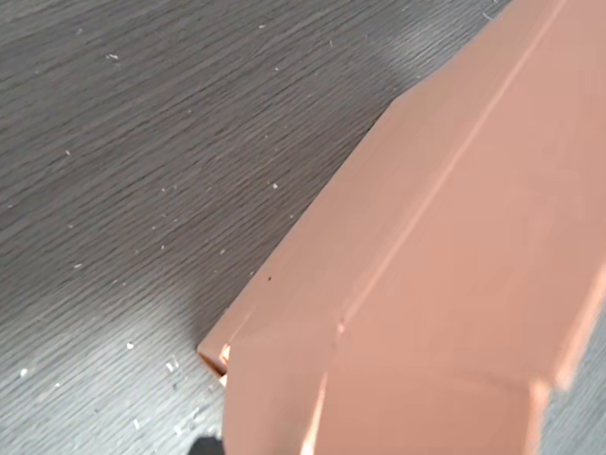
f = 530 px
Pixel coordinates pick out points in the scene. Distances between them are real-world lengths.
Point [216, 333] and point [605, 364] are 234 millimeters apart.
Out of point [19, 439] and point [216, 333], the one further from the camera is point [216, 333].
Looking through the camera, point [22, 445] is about 180 millimeters away.
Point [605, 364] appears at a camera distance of 320 millimeters.
